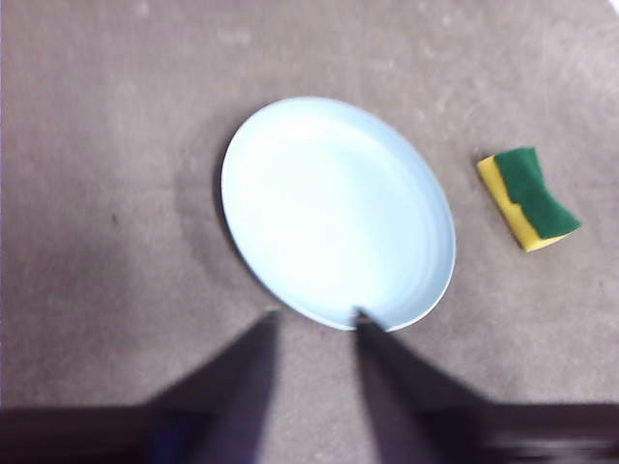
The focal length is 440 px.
Which of the two, the sponge or the plate at [338, 217], is physically smaller? Answer: The sponge.
Horizontal direction for moving the plate at [338, 217] to the sponge? (left/right) Answer: Right.
